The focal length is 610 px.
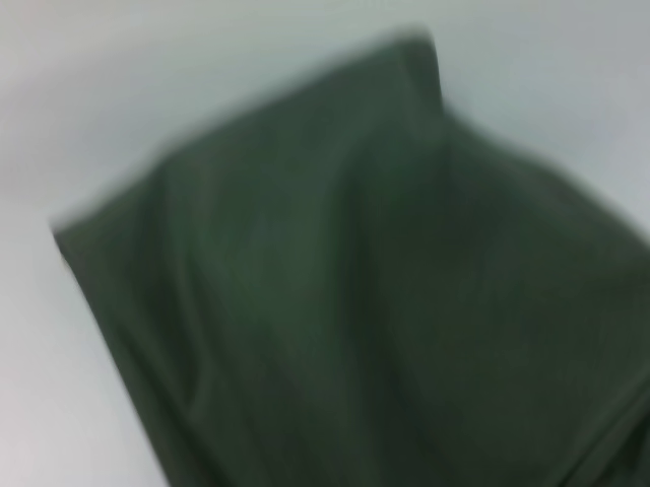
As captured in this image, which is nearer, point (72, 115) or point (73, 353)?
point (73, 353)

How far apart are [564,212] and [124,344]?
0.23 meters

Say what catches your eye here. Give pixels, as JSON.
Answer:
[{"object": "folded cloth", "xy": [386, 304]}]

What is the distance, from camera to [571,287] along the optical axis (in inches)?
11.77

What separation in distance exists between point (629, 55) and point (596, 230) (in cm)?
17.0

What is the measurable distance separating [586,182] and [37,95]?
35.4cm

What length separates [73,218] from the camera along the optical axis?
33.7 centimetres

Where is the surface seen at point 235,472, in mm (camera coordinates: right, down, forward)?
(-39, 92, 252)

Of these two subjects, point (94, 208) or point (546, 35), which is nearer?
point (94, 208)

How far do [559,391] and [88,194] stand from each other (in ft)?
0.87

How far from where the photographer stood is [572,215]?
0.32 metres

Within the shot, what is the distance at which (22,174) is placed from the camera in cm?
36.6

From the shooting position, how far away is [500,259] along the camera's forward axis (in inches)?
12.29

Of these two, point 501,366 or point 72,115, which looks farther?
point 72,115

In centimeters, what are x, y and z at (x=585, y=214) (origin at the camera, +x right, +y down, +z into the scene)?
(13.3, -1.6, 32.5)

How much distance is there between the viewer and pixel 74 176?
360 millimetres

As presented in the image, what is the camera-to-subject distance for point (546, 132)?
370 mm

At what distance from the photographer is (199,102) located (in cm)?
40.1
